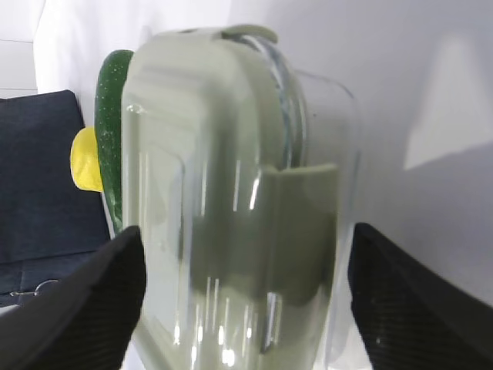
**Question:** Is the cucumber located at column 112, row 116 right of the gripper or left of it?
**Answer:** Left.

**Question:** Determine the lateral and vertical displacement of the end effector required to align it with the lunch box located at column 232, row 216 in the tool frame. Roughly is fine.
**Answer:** 0.00 m left and 0.02 m up.

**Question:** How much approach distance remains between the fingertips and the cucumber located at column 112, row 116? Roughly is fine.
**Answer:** 0.15 m.

